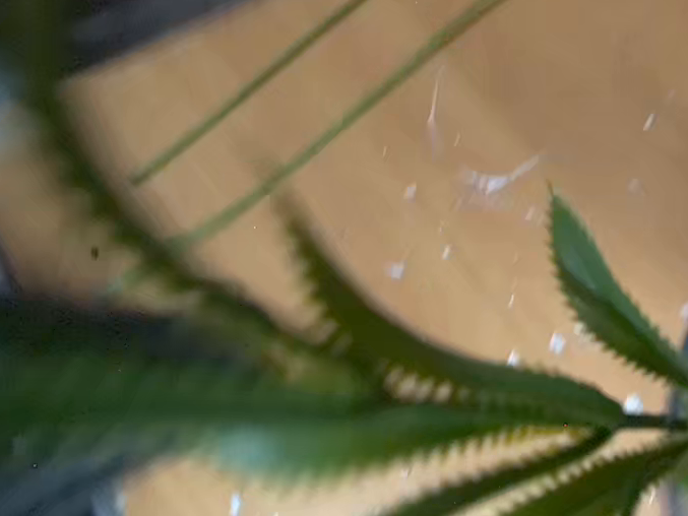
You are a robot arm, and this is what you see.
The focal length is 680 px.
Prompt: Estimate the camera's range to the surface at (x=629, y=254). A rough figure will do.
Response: about 0.34 m

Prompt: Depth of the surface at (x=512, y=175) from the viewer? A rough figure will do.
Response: about 0.39 m

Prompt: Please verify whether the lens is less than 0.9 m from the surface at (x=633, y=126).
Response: yes

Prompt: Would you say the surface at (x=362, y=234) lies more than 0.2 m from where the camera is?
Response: yes

